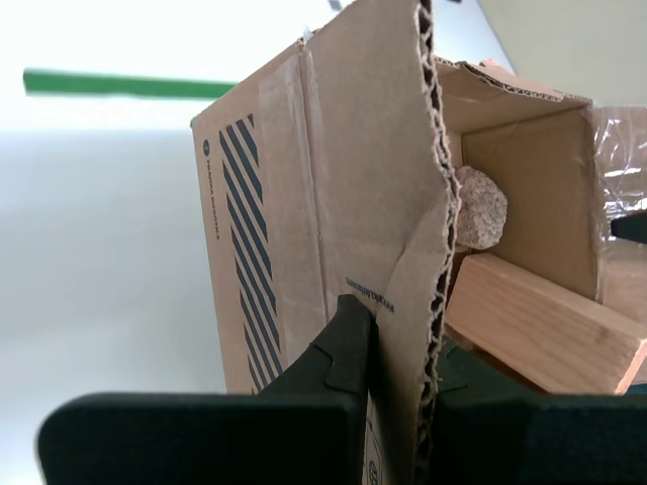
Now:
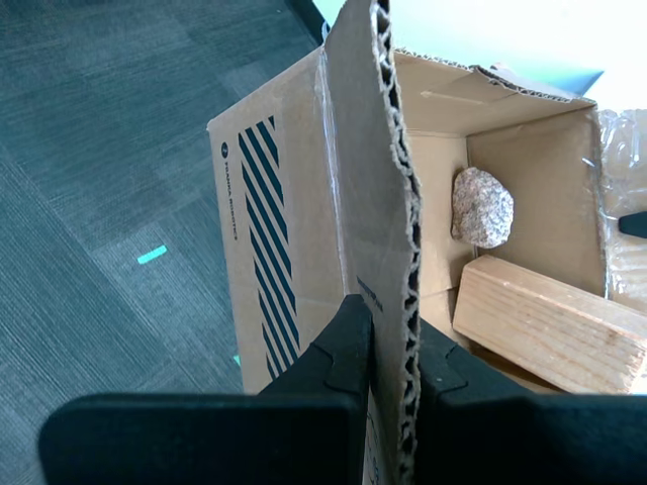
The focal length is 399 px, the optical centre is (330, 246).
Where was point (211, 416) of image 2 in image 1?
on the gripper
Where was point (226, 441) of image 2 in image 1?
on the gripper
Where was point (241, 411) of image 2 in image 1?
on the gripper
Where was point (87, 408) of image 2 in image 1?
on the gripper
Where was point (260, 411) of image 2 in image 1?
on the gripper
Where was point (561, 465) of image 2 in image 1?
on the gripper
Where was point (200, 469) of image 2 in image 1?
on the gripper
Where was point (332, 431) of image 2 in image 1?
on the gripper
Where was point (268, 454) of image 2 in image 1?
on the gripper
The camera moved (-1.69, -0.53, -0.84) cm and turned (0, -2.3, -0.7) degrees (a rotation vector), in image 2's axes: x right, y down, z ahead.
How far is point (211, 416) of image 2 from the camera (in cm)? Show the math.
Same point in image 1: it moves with the camera, so can't triangulate
Depth by eye ≈ 3.4 cm
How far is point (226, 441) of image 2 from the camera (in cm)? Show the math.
Same point in image 1: it moves with the camera, so can't triangulate
Depth by eye ≈ 3.5 cm
